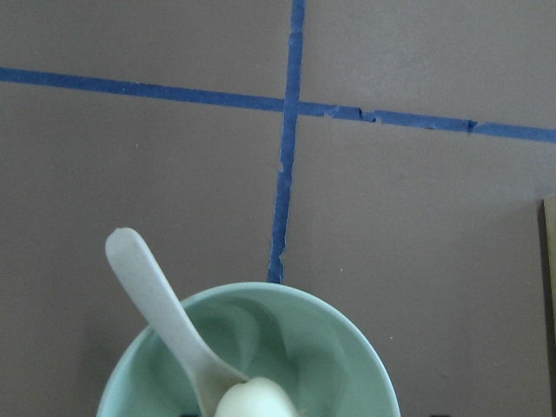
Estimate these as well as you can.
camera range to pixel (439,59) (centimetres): 29
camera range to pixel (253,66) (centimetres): 28
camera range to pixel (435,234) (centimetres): 26
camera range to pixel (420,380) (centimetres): 24
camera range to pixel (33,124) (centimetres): 26
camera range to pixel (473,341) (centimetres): 25
